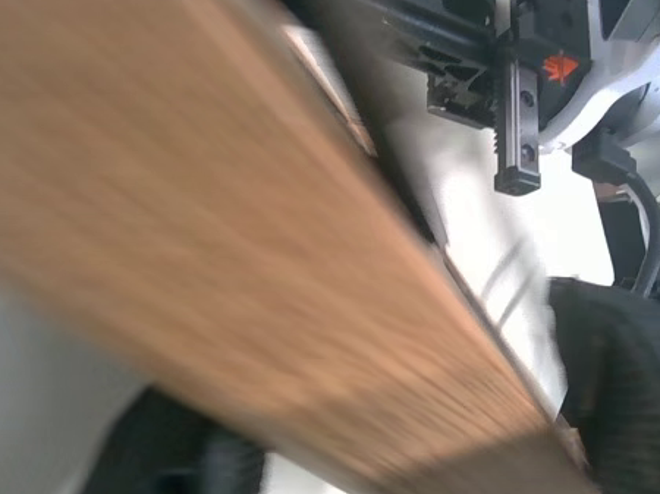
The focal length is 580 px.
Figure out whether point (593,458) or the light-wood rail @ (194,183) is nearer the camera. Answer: the light-wood rail @ (194,183)
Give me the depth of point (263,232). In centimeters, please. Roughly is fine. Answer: roughly 5 cm
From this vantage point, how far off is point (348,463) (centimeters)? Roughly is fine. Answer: roughly 7 cm
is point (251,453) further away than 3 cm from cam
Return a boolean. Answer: true
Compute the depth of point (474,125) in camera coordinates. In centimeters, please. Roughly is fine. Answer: roughly 22 cm
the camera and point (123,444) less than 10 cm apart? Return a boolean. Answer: true
